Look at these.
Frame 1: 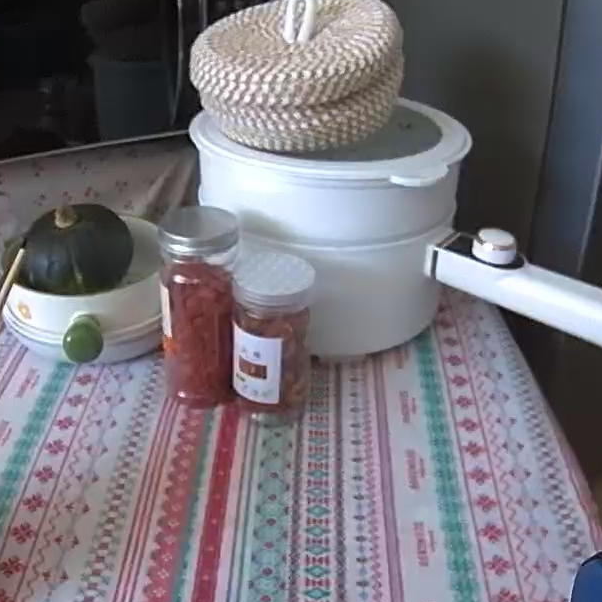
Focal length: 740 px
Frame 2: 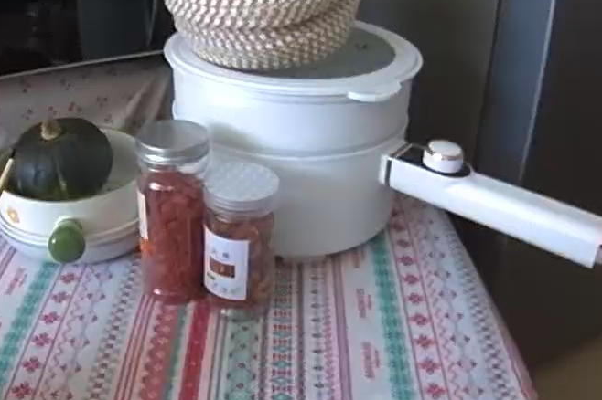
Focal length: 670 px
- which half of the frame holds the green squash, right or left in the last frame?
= left
